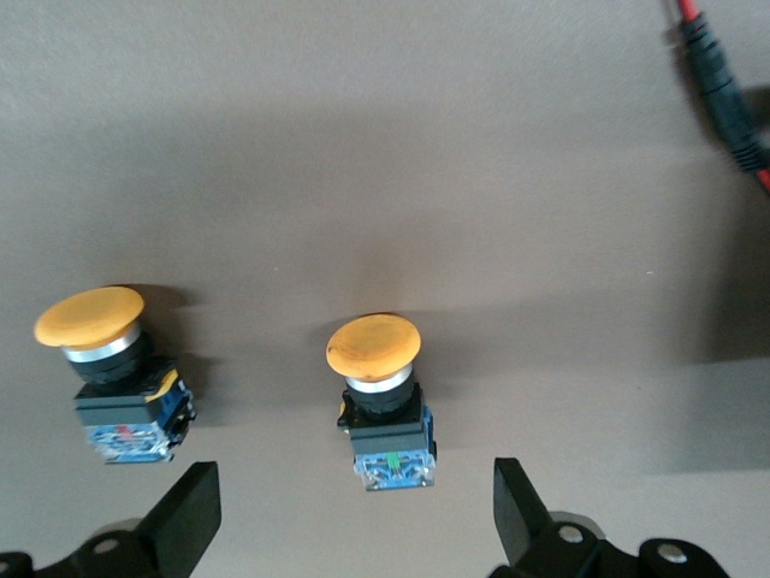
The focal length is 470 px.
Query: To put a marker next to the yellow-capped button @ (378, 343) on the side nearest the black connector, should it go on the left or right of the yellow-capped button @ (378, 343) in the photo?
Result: Right.
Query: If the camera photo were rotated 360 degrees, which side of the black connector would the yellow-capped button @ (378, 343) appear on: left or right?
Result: Left.
